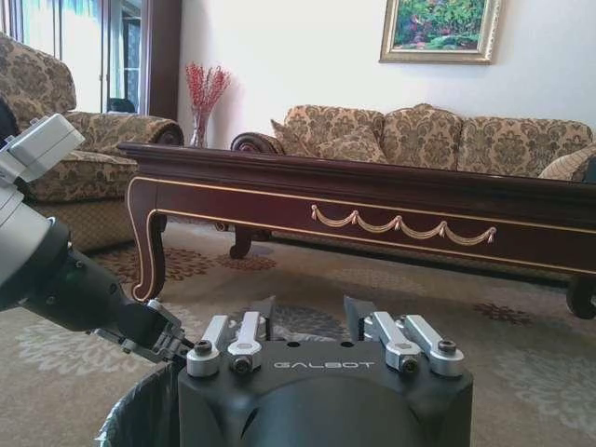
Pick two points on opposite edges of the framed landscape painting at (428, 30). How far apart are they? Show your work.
Real size ≈ 78.7 cm
Opposite edges: (383, 30), (495, 32)
Size in pixels = √((495 − 383)² + (32 − 30)²) = 112 px
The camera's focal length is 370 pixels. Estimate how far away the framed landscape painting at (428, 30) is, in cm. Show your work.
Distance = focal length × real size ÷ size in pixels = 370 × 78.7 ÷ 112 = 260.0 cm
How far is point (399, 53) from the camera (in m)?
2.792
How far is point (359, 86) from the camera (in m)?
2.910
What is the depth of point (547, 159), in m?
2.288
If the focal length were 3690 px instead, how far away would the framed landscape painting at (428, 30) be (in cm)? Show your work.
Distance = focal length × real size ÷ size in pixels = 3690 × 78.7 ÷ 112 = 2592.9 cm
